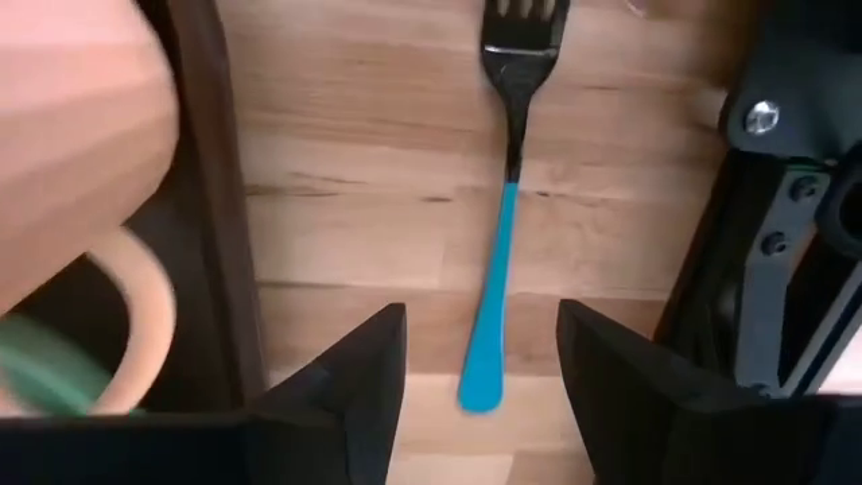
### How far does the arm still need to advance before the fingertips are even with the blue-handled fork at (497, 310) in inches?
2.3 inches or so.

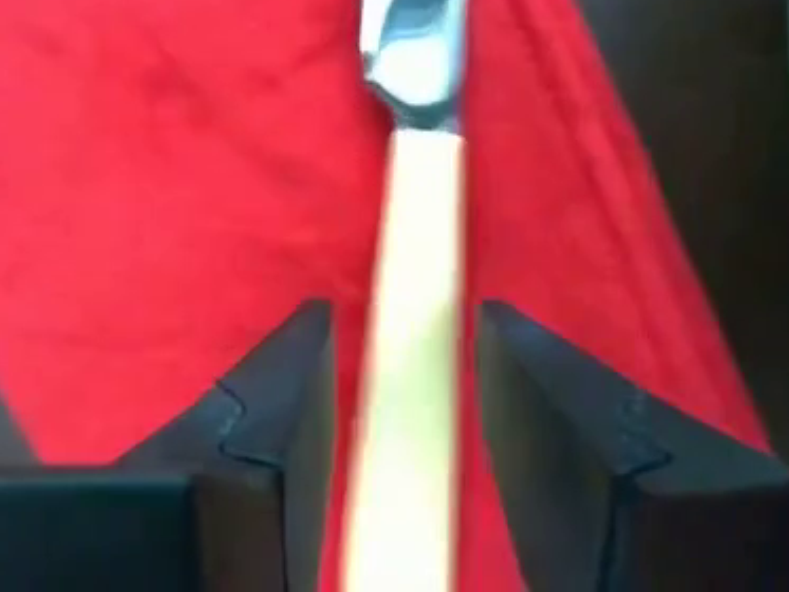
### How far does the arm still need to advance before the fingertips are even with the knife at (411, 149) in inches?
0.4 inches or so.

